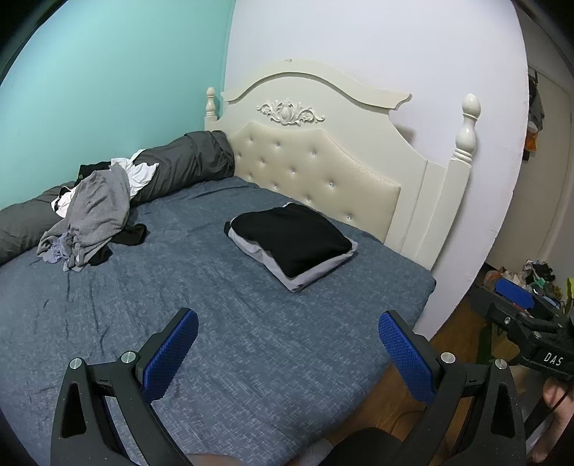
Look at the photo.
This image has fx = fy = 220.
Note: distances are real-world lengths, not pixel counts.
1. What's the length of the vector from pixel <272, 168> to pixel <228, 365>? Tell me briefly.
Roughly 32.4 inches in a straight line.
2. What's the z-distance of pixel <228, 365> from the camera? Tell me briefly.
Maybe 14.6 inches.
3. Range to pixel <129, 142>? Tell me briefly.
Roughly 37.1 inches from the viewpoint.
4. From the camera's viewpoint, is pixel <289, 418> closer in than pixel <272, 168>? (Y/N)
Y
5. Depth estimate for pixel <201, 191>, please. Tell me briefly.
Close to 40.5 inches.
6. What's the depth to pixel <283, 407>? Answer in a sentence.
I'd say 11.8 inches.
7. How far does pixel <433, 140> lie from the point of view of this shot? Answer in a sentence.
I'd say 21.4 inches.
